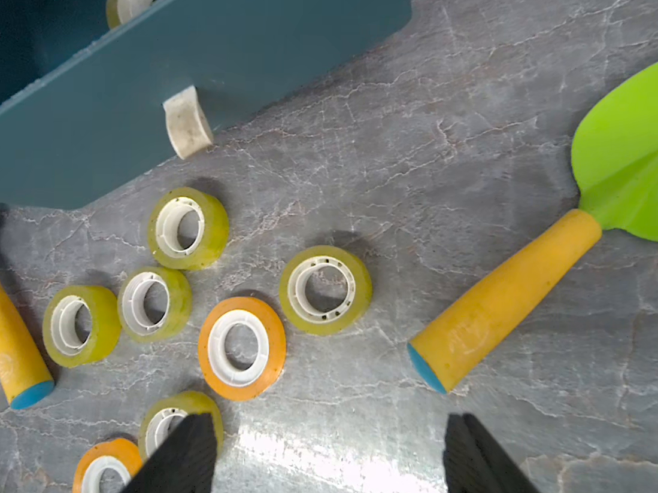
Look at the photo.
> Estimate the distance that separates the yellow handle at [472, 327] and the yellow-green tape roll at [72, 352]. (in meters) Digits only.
0.25
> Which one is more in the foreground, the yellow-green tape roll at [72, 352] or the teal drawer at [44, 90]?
teal drawer
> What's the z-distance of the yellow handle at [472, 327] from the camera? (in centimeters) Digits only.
17
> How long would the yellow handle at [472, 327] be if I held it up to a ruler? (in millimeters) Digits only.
104
